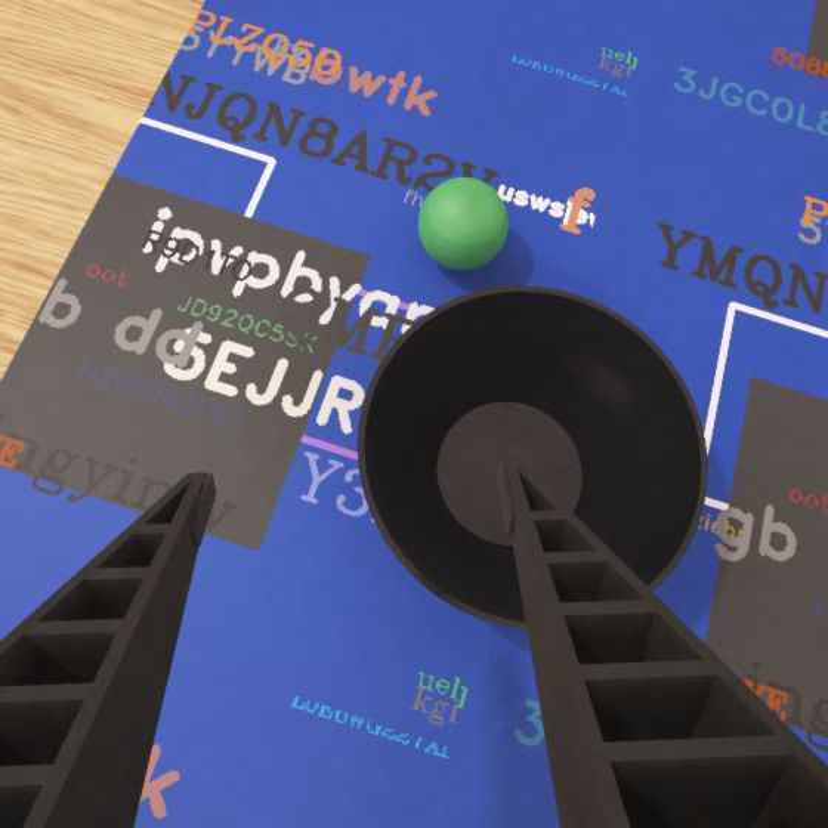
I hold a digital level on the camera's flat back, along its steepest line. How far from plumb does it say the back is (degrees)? About 73°
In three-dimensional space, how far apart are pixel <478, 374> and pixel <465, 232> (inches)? About 2.3 inches
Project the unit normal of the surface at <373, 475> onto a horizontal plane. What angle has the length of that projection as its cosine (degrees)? About 26°
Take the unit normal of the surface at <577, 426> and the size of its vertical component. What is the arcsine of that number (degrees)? About 41°
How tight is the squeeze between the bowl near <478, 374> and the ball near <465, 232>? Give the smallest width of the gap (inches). About 1.4 inches
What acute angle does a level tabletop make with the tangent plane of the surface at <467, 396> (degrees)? About 49°
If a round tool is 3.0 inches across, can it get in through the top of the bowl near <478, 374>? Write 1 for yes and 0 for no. 1
